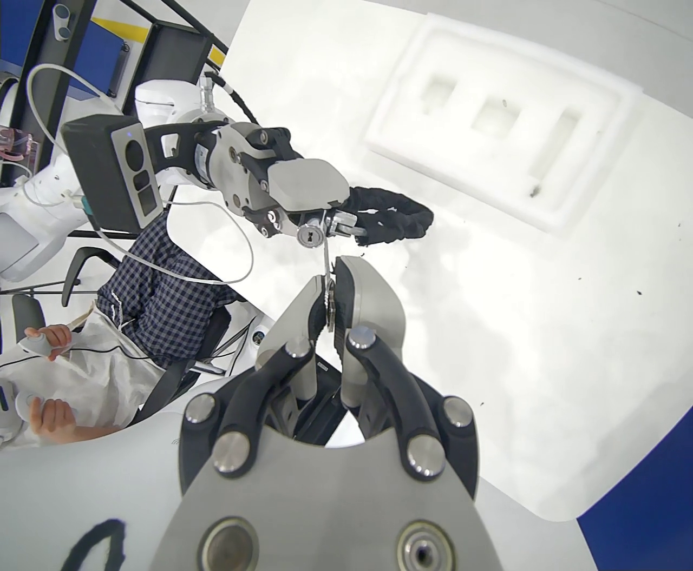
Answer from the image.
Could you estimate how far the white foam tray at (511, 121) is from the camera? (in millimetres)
343 mm.

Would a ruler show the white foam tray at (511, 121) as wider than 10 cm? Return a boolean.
true

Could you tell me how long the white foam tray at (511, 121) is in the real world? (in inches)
12.8 in end to end.

